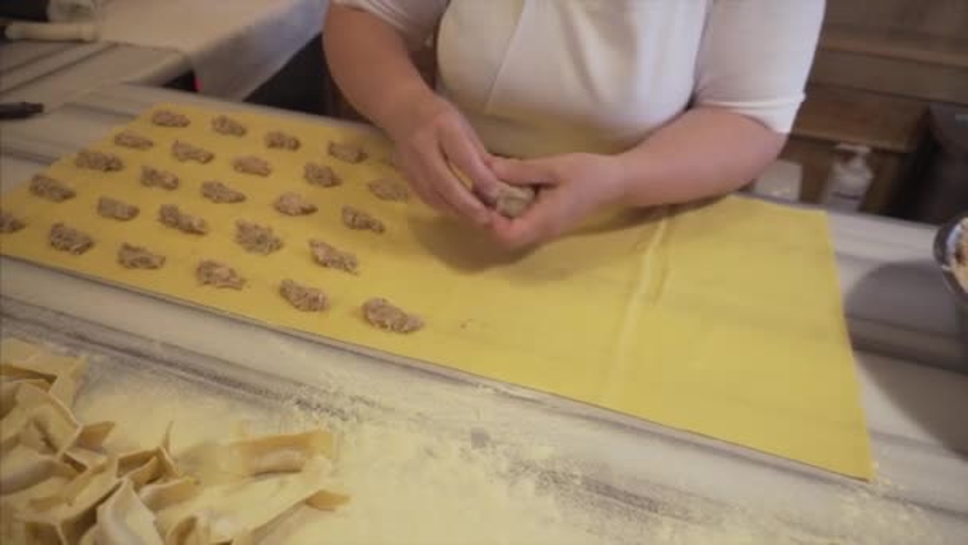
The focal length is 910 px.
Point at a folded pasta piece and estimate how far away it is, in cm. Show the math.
Pixel: (260, 456)
Edge pixels: (187, 464), (331, 443)
Size in the image = sqrt((331 - 187)^2 + (464 - 443)^2) = 146 px
Physical size ≈ 8.1 cm
Distance = focal length * physical size / size in the image = 910 * 8.1 / 146 = 50.5 cm
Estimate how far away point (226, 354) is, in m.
0.57
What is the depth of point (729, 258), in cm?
65.5
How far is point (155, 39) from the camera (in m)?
0.97
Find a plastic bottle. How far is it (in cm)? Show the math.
Pixel: (847, 179)
Edge pixels: (836, 209), (860, 145)
Size in the image = sqrt((860 - 836)^2 + (209 - 145)^2) = 68 px
Physical size ≈ 9.9 cm
Distance = focal length * physical size / size in the image = 910 * 9.9 / 68 = 132.5 cm
